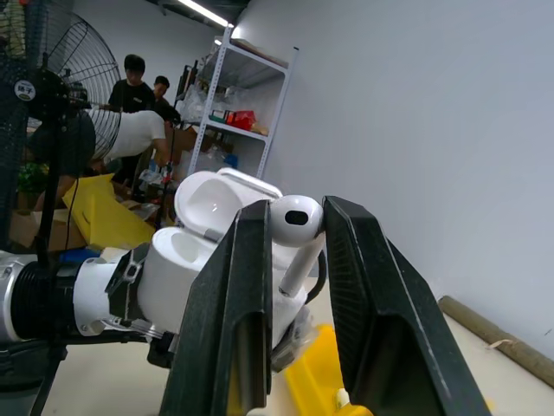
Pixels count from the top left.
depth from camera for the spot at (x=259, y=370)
approx. 6.5cm
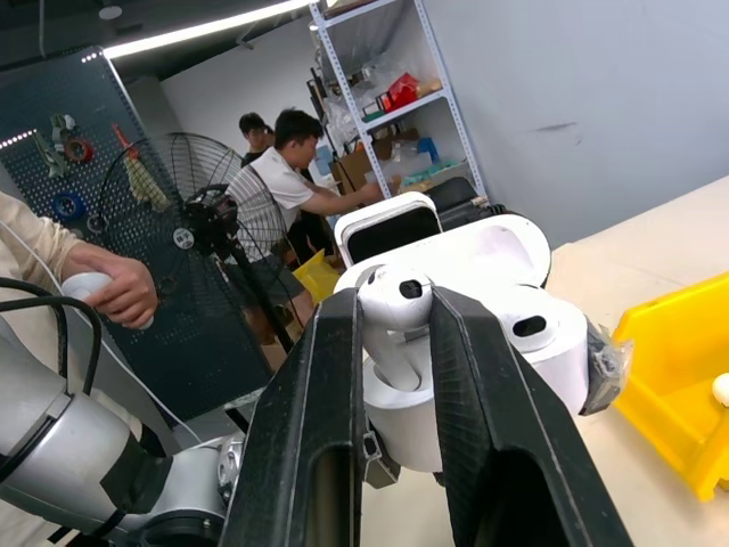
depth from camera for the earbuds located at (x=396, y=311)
approx. 9.6cm
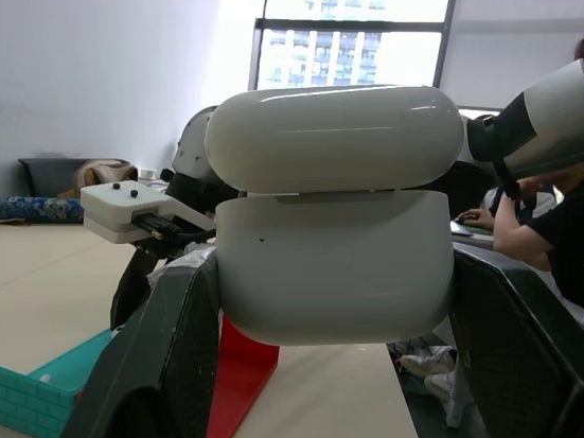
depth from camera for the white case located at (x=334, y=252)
approx. 8.7cm
